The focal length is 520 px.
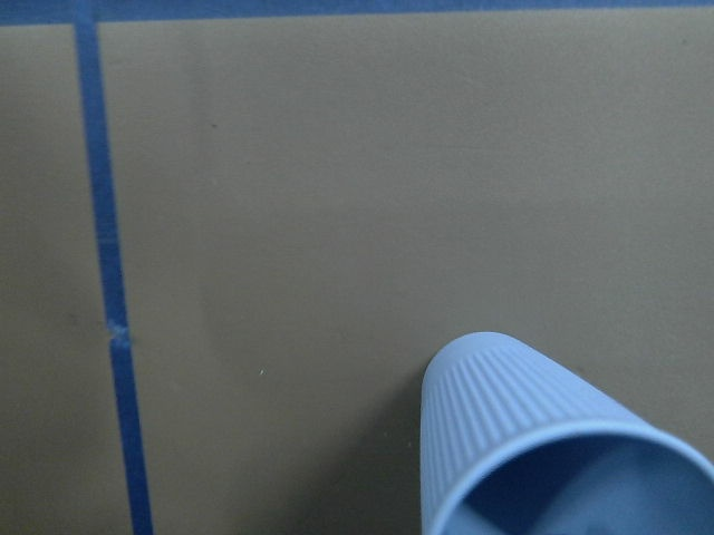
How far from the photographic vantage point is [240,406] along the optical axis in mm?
243

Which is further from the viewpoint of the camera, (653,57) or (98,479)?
(98,479)

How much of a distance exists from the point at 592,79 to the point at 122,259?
0.218 meters

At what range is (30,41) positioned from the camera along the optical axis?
0.214 m

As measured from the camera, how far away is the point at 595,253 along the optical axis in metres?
0.232

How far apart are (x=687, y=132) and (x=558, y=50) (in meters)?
0.067

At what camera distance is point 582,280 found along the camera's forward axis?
234mm

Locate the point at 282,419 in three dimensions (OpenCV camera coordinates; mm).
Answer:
(-35, 70, 244)

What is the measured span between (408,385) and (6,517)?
0.208m

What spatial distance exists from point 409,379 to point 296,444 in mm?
62

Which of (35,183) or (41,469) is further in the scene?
(41,469)

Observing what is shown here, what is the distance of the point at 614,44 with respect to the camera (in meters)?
0.217

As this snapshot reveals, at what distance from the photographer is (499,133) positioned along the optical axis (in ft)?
0.730

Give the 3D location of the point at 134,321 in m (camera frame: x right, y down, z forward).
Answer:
(-0.101, 0.023, 0.236)

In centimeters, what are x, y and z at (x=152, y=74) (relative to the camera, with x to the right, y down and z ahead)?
(-8.6, -8.2, 21.7)

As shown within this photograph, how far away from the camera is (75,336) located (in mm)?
236

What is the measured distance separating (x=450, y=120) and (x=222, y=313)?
131 mm

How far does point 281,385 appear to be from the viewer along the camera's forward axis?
24.1 centimetres

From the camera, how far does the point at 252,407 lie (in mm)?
243

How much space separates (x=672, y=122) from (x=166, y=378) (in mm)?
252
